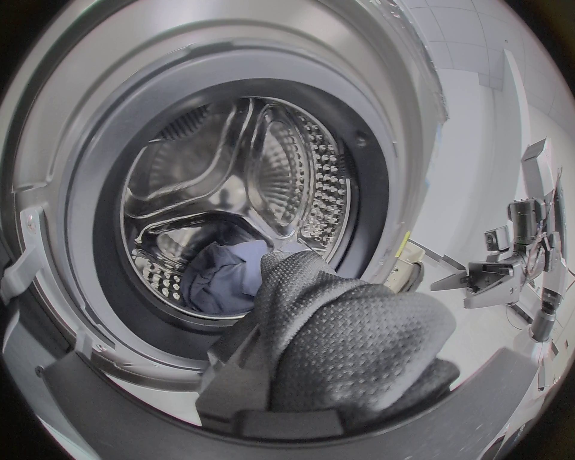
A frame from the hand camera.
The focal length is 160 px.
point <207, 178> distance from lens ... 0.306 metres
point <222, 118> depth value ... 0.285 metres
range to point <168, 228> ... 0.319 metres
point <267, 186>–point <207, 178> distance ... 0.151 metres
